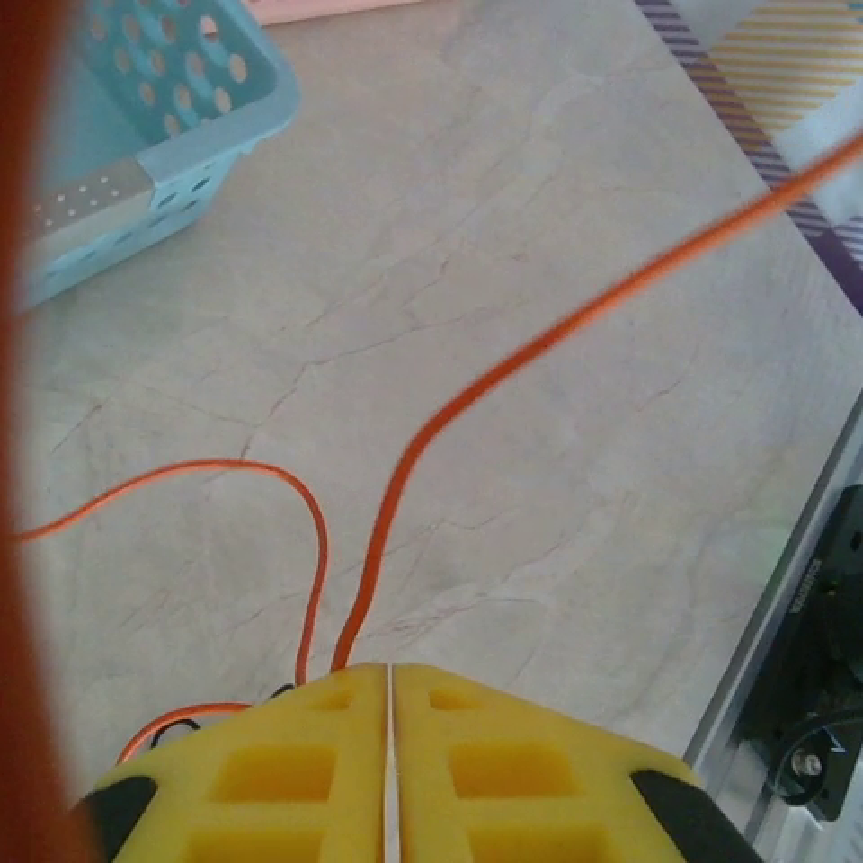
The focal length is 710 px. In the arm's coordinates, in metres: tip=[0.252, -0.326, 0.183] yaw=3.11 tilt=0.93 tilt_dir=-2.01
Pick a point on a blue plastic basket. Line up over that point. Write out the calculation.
Blue plastic basket: pixel (173, 85)
Spot straight below the gripper: (149, 707)
Gap right in the picture ≈ -0.025 m (measured parallel to the ground, though from here the point appears right of the landing spot)
Gap up in the picture ≈ 0.206 m
Picture right, in the arm's axes = (cos(yaw), sin(yaw)) = (cos(3.11), sin(3.11)) = (-1.000, 0.032)
Picture up, in the arm's axes = (-sin(yaw), cos(yaw)) = (-0.032, -1.000)
Move = gap right × picture right + gap up × picture up = -0.025 × (-1.000, 0.032) + 0.206 × (-0.032, -1.000) = (0.018, -0.207) m
Target = tip + move = (0.252, -0.326) + (0.018, -0.207) = (0.270, -0.533) m
Length of the move = √(0.018² + (-0.207)²) = 0.208 m
Lined up before moving (within 0.02 m)? 0.208 ≥ 0.02, so no
